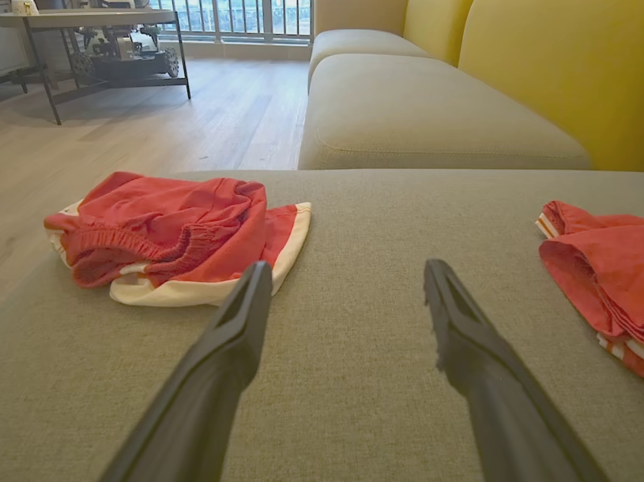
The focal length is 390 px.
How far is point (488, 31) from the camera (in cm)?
133.5
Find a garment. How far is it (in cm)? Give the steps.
Position in the image: (160, 237)
Edge pixels: (47, 233), (301, 248)
Apparent size = sqrt((301 - 47)**2 + (248 - 233)**2) = 254 px
Real size ~ 20.3 cm
Distance from the camera = focal length * real size / apparent size = 390 * 20.3 / 254 = 31.2 cm
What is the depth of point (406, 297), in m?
0.29
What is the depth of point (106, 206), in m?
0.36
